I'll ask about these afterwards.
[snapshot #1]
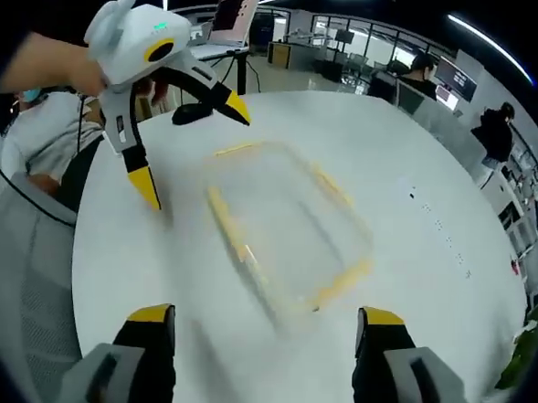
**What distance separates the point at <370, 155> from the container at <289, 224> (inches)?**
10.4

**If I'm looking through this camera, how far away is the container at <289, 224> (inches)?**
9.4

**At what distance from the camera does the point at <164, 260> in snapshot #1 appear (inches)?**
7.6

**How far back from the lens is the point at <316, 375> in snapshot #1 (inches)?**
5.0

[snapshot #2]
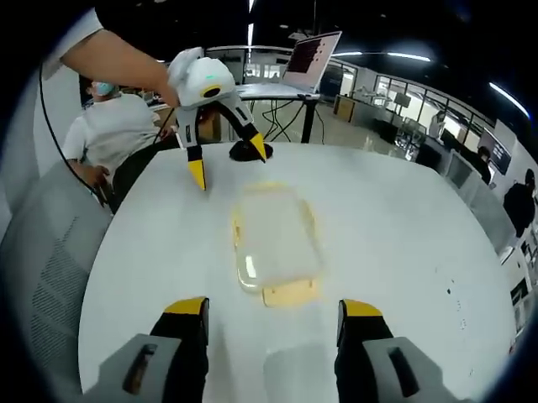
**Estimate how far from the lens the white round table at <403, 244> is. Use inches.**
9.5

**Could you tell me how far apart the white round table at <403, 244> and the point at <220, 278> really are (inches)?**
11.7

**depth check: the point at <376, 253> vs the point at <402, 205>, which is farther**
point at <402, 205>

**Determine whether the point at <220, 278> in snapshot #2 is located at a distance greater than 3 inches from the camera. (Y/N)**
Y

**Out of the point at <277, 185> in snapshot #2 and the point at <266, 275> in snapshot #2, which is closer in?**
point at <266, 275> in snapshot #2

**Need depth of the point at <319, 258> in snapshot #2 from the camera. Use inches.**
8.6

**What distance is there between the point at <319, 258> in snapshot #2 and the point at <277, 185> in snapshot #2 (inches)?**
6.3

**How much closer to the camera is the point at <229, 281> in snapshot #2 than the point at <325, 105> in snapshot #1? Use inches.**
13.0

